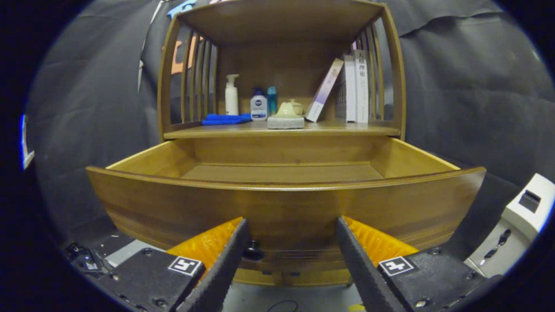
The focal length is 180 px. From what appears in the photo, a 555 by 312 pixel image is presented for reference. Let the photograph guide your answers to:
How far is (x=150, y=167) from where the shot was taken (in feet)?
0.914

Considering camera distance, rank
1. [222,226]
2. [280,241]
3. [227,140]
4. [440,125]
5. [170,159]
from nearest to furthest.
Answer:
1. [222,226]
2. [280,241]
3. [170,159]
4. [227,140]
5. [440,125]

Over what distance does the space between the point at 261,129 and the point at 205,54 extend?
1.391 feet

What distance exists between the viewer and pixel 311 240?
0.148 meters

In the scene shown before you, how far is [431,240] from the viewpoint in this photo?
5.58 inches

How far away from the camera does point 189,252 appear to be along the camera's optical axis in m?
0.086

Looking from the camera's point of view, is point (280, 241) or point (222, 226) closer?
point (222, 226)

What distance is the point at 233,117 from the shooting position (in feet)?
1.670

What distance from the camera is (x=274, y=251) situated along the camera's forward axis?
0.509 feet

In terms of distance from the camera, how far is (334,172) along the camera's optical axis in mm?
395

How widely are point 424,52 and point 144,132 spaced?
1.610 m

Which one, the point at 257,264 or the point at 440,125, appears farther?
the point at 440,125

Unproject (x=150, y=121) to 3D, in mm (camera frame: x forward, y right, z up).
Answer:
(924, -809, 234)

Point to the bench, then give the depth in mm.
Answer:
(243, 130), 339 mm

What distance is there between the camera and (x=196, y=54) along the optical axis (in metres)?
0.416

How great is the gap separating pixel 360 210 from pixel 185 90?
470mm

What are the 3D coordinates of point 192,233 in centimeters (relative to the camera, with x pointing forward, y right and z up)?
(16.1, -9.2, -9.4)

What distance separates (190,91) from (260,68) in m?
0.274
